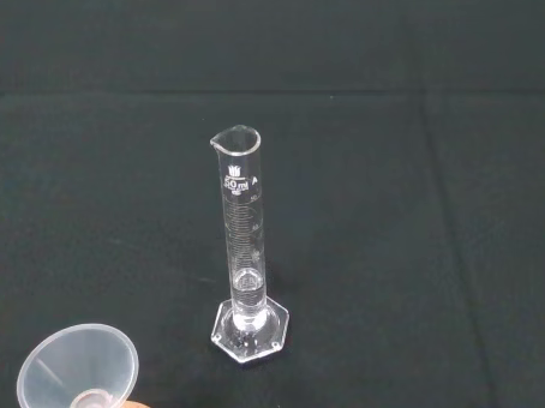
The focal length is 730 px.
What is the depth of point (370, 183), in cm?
70.1
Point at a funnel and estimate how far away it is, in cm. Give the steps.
Location: (84, 367)
Opposite edges: (22, 367), (137, 367)
Size in the image = 137 - 22 = 115 px
Actual size ≈ 6.3 cm
Distance from the camera = focal length * actual size / size in the image = 730 * 6.3 / 115 = 40.0 cm
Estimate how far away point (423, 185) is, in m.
0.70
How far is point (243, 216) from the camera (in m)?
0.48
